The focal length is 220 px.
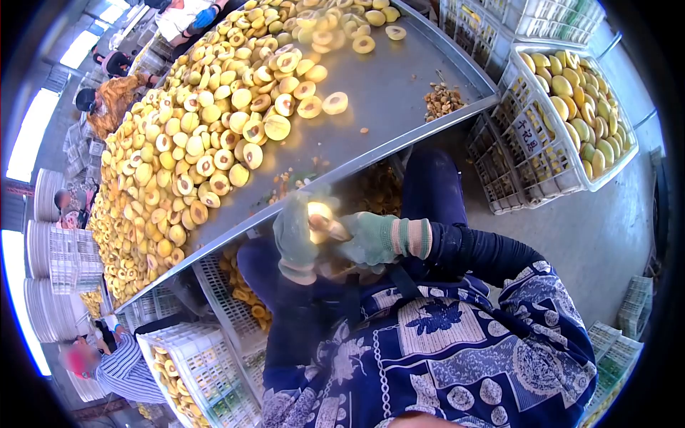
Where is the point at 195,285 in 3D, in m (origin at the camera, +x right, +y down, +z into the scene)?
(-0.721, 0.379, 0.911)

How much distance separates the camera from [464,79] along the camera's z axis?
1.345 feet

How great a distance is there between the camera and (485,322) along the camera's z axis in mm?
190

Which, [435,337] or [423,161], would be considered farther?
[423,161]

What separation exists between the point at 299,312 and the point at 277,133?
397 millimetres

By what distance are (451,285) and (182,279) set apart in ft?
3.724

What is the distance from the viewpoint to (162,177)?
53.1 cm

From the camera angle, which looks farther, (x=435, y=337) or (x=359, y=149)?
(x=359, y=149)

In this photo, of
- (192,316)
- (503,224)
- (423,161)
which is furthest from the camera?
(192,316)

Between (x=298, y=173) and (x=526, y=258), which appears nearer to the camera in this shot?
(x=526, y=258)

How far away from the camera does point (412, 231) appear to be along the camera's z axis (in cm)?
26.8

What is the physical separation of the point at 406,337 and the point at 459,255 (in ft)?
0.412

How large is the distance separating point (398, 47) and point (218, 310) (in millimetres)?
1077

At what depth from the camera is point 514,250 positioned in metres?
0.220

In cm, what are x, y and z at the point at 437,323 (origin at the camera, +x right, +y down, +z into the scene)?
(13.0, 14.2, 23.2)

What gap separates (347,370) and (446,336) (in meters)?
0.132

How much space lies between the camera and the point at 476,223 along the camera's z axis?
75.3 cm

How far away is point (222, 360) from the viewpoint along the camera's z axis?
600 millimetres

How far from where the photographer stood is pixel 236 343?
66.7cm

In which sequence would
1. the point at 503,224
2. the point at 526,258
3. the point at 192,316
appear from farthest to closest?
the point at 192,316 > the point at 503,224 > the point at 526,258

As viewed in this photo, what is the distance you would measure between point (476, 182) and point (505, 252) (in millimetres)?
653

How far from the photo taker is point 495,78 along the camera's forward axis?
40.9cm

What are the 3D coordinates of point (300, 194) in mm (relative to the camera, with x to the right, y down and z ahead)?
(-47, -24, 294)
